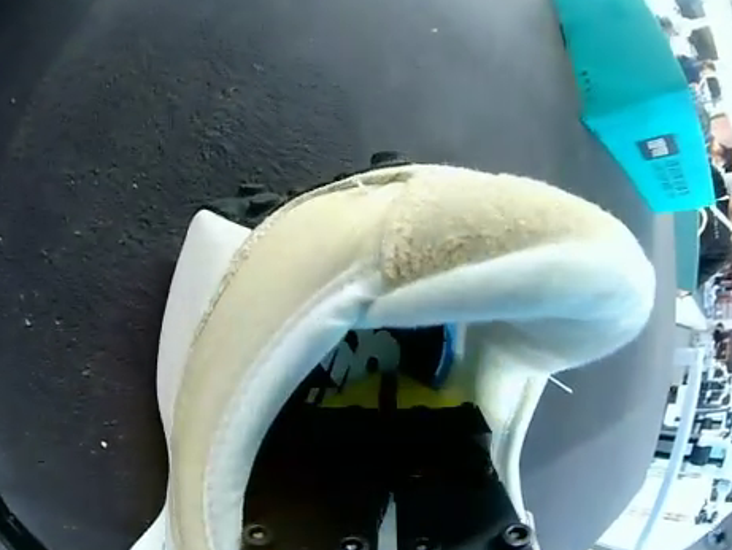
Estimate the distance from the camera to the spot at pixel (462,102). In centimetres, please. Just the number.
18.6
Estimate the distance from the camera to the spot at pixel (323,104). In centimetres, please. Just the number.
14.0
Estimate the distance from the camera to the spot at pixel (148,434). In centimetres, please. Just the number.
10.1
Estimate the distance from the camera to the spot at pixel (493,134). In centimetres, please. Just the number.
19.9
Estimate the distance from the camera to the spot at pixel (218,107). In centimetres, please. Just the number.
11.7
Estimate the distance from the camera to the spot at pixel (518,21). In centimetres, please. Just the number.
23.9
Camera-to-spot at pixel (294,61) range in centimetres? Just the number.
13.3
